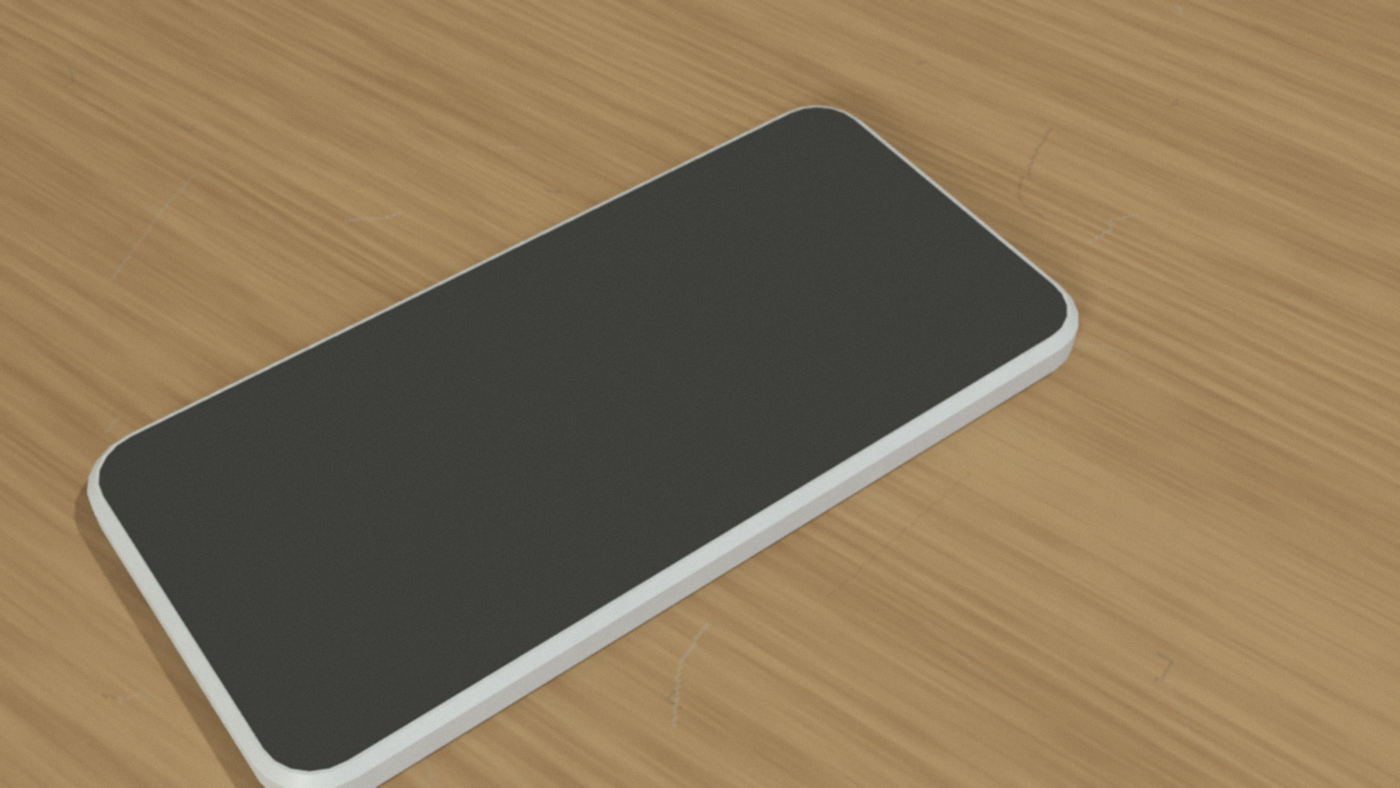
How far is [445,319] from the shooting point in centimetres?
27.3

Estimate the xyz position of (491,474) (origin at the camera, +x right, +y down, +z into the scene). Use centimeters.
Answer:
(-3.1, 1.2, 25.3)

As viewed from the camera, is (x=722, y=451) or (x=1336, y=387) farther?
(x=1336, y=387)

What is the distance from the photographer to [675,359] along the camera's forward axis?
26.8 centimetres

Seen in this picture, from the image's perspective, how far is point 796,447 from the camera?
0.257m

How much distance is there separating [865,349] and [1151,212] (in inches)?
2.70

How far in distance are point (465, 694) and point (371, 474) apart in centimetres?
4.1

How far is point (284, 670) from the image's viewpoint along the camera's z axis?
231mm

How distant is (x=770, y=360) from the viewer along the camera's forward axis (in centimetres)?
26.8

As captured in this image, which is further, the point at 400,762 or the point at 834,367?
the point at 834,367

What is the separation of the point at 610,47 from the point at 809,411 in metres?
0.106

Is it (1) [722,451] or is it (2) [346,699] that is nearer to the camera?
(2) [346,699]

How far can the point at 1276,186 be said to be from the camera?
0.308 meters

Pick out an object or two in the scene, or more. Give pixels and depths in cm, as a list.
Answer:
- phone (564, 441): 25.7 cm

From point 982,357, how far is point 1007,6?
0.104 metres

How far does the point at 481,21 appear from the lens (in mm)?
337

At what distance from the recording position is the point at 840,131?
30.4cm

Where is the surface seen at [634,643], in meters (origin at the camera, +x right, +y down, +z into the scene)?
(-0.009, 0.036, 0.244)
